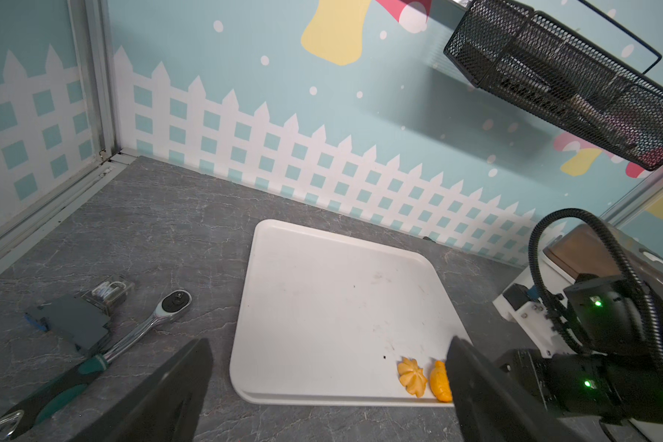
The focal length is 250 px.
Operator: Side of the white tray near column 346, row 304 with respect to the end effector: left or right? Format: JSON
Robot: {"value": "right"}
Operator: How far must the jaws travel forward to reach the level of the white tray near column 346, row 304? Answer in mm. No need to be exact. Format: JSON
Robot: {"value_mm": 225}
